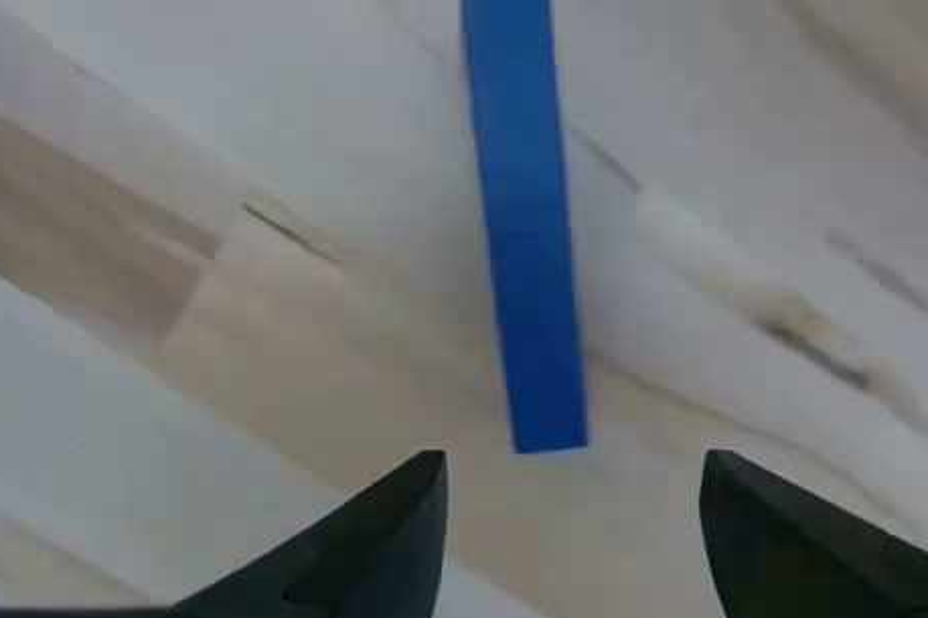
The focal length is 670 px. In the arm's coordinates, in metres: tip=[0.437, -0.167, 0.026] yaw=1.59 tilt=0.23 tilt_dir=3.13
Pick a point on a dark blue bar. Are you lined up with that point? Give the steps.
Dark blue bar: at (523, 223)
Where the gripper would land: (576, 467)
Offset right in the image ~ -0.009 m
Offset up in the image ~ 0.041 m
Image right, in the arm's axes = (cos(yaw), sin(yaw)) = (cos(1.59), sin(1.59)) = (-0.019, 1.000)
Image up, in the arm's axes = (-sin(yaw), cos(yaw)) = (-1.000, -0.019)
Move = offset right * image right + offset up * image up = -0.009 * (-0.019, 1.000) + 0.041 * (-1.000, -0.019) = (-0.041, -0.010) m
Goal = tip + move = (0.437, -0.167) + (-0.041, -0.010) = (0.396, -0.177) m
Length of the move = sqrt((-0.041)**2 + (-0.010)**2) = 0.042 m
Lined up (within 0.02 m)? 0.042 >= 0.02, so no
